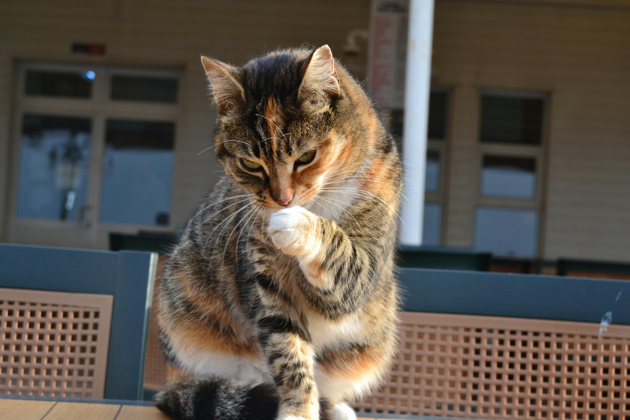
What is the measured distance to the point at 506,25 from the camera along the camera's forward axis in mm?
6879

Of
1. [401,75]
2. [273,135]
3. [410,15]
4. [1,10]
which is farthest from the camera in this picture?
[1,10]

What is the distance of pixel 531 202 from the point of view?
699 centimetres

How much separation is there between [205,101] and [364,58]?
2.14 m

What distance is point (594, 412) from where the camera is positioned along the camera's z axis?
1.26 meters

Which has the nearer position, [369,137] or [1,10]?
[369,137]

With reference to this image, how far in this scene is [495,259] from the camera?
19.1 ft

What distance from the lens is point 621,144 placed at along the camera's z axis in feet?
22.7

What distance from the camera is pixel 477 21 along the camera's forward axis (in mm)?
6906

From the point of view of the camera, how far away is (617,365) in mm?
1276

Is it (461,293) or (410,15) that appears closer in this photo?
(461,293)

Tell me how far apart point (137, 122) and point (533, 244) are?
18.2ft

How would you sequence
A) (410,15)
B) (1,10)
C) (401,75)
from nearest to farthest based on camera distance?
(410,15), (401,75), (1,10)

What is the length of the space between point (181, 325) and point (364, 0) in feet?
20.9

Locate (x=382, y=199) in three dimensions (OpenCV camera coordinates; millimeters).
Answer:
(168, -26, 1299)

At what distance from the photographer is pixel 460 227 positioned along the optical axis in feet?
22.6

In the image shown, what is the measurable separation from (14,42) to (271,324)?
7.15 m

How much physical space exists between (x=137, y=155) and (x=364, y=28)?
3.48 m

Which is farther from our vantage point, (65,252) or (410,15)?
(410,15)

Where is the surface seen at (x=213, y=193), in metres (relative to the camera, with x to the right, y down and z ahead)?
(-0.33, -0.05, 1.67)

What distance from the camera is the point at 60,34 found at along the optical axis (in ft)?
22.1

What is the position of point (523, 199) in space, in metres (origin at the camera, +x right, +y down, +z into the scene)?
(2.80, -0.14, 7.01)

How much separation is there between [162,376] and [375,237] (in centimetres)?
115
